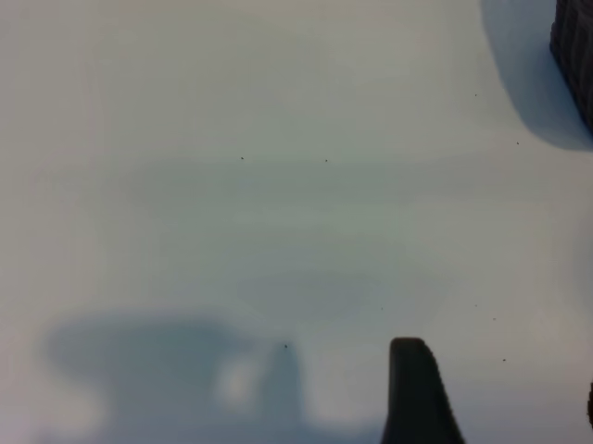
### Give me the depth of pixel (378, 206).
0.308 metres

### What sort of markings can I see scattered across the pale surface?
It has tiny dark specks scattered over it.

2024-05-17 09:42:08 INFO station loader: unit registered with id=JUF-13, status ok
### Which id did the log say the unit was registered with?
The unit was registered with the id JUF-13.

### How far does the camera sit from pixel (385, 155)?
0.328 metres

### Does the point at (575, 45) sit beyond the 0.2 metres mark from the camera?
Yes

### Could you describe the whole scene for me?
The camera looks at a pale, mostly bare surface with soft bluish shadows and faint reflections on it. A dark, ridged object is partly visible in the top right corner, and a blurry dark shape reaches in from the bottom edge.

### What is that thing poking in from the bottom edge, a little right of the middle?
A dark gripper finger, blurred

